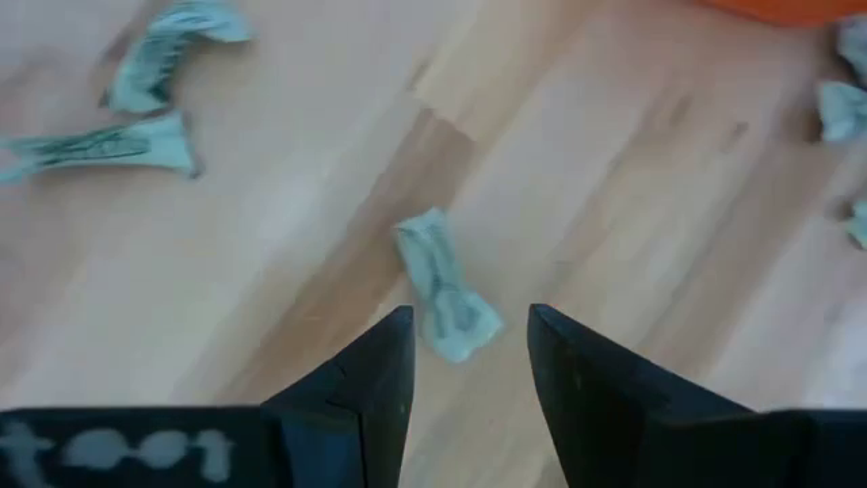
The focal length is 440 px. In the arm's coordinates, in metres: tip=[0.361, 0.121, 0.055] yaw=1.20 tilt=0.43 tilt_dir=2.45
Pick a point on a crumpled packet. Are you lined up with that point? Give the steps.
Crumpled packet: at (446, 286)
Where the gripper would land: (442, 308)
Gap right in the image ≈ 0.002 m
Gap up in the image ≈ 0.008 m
Image right, in the arm's axes = (cos(yaw), sin(yaw)) = (cos(1.20), sin(1.20)) = (0.362, 0.932)
Image up, in the arm's axes = (-sin(yaw), cos(yaw)) = (-0.932, 0.362)
Move = gap right × image right + gap up × image up = 0.002 × (0.362, 0.932) + 0.008 × (-0.932, 0.362) = (-0.007, 0.005) m
Target = tip + move = (0.361, 0.121) + (-0.007, 0.005) = (0.354, 0.126) m
Distance to move = √((-0.007)² + 0.005²) = 0.009 m
Lined up (within 0.02 m)? 0.009 < 0.02, so yes
